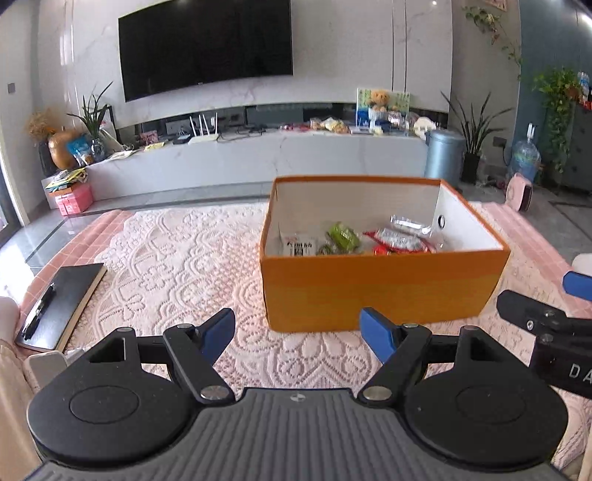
### At which pixel can you see any box, and how far away, in cm?
(380, 285), 27.2cm

### Locate the green packet and estimate the distance from the camera (cm).
(344, 236), 41.7cm

### Where in the image can you see the red wrapper?
(398, 240)

### How far is point (250, 19) from where the picture was taken, in cm?
124.7

### Point (478, 66) closer than the white packet seen at (298, 245)? (yes/no)
No

